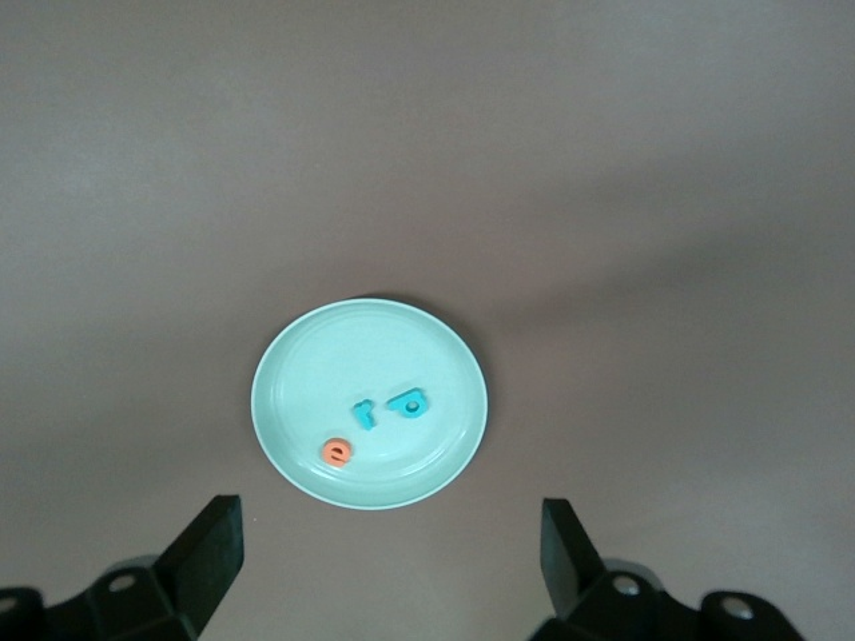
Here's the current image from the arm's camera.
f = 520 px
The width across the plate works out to 7.8 inches.
